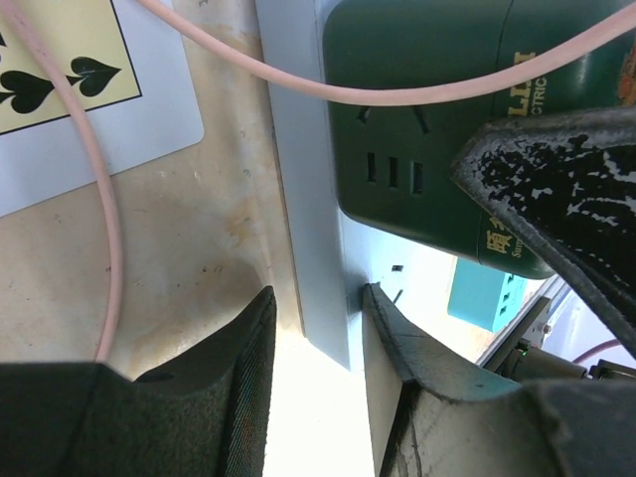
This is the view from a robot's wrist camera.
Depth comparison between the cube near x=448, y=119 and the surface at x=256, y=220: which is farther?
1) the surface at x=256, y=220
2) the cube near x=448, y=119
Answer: 1)
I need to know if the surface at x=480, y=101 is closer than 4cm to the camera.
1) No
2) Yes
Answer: 1)
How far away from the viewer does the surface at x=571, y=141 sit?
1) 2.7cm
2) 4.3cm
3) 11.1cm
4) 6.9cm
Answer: 4)
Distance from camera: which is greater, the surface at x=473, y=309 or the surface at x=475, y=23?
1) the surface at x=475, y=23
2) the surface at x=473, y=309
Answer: 2)
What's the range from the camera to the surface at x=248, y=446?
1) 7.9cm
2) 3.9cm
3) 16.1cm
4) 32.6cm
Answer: 1)
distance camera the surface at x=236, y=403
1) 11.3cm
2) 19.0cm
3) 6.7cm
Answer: 3)
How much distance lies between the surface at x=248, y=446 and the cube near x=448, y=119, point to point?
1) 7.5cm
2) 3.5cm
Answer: 1)
